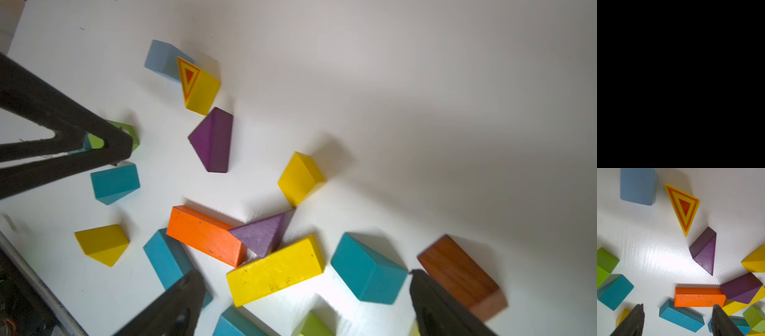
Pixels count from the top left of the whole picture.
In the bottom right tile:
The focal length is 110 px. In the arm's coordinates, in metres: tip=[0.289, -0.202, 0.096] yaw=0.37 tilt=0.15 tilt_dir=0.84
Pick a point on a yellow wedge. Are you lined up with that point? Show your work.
Yellow wedge: pixel (682, 207)
Where the gripper would land: (670, 261)
Offset right in the picture ~ 0.012 m
Offset up in the picture ~ 0.076 m
Picture right, in the arm's axes = (cos(yaw), sin(yaw)) = (cos(0.37), sin(0.37)) = (0.932, 0.362)
Picture up, in the arm's axes = (-sin(yaw), cos(yaw)) = (-0.362, 0.932)
Move = offset right * picture right + offset up * picture up = 0.012 * (0.932, 0.362) + 0.076 * (-0.362, 0.932) = (-0.016, 0.075) m
Goal = tip + move = (0.289, -0.202) + (-0.016, 0.075) = (0.273, -0.127) m
Distance to move = sqrt((-0.016)**2 + 0.075**2) = 0.077 m
Lined up (within 0.02 m)? 0.077 >= 0.02, so no
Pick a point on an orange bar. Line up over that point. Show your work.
Orange bar: pixel (700, 297)
Where the gripper would land: (670, 261)
Offset right in the picture ~ 0.047 m
Offset up in the picture ~ -0.061 m
Picture right, in the arm's axes = (cos(yaw), sin(yaw)) = (cos(0.37), sin(0.37)) = (0.932, 0.362)
Picture up, in the arm's axes = (-sin(yaw), cos(yaw)) = (-0.362, 0.932)
Move = offset right * picture right + offset up * picture up = 0.047 * (0.932, 0.362) + (-0.061) * (-0.362, 0.932) = (0.066, -0.040) m
Goal = tip + move = (0.289, -0.202) + (0.066, -0.040) = (0.355, -0.242) m
Distance to move = sqrt(0.066**2 + (-0.040)**2) = 0.077 m
Lined up before moving (within 0.02 m)? 0.077 >= 0.02, so no
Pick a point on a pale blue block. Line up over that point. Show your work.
Pale blue block: pixel (638, 182)
Where the gripper would land: (670, 261)
Offset right in the picture ~ -0.029 m
Offset up in the picture ~ 0.096 m
Picture right, in the arm's axes = (cos(yaw), sin(yaw)) = (cos(0.37), sin(0.37)) = (0.932, 0.362)
Picture up, in the arm's axes = (-sin(yaw), cos(yaw)) = (-0.362, 0.932)
Move = offset right * picture right + offset up * picture up = -0.029 * (0.932, 0.362) + 0.096 * (-0.362, 0.932) = (-0.062, 0.079) m
Goal = tip + move = (0.289, -0.202) + (-0.062, 0.079) = (0.227, -0.123) m
Distance to move = sqrt((-0.062)**2 + 0.079**2) = 0.100 m
Lined up before moving (within 0.02 m)? 0.100 >= 0.02, so no
